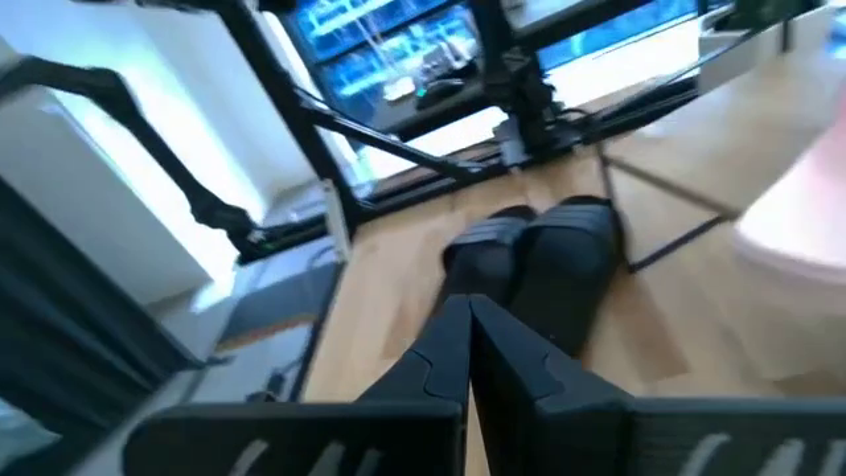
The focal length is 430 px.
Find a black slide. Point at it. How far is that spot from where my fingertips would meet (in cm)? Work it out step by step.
Where the fingertips would meet: pixel (474, 313), depth ≈ 10.9 cm
Black slide: pixel (571, 243), depth ≈ 45.1 cm
Ahead = object depth − fingertip depth = 45.1 − 10.9 = 34.2 cm
Right of the fingertips ≈ 13.5 cm
Down from the fingertips ≈ -1.4 cm
Straight-line distance = √(ahead² + right² + down²) = √(34.2² + 13.5² + (-1.4)²) = 36.8 cm
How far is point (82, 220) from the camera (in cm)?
237.3
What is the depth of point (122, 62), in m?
2.54
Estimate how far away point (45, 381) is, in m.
1.78
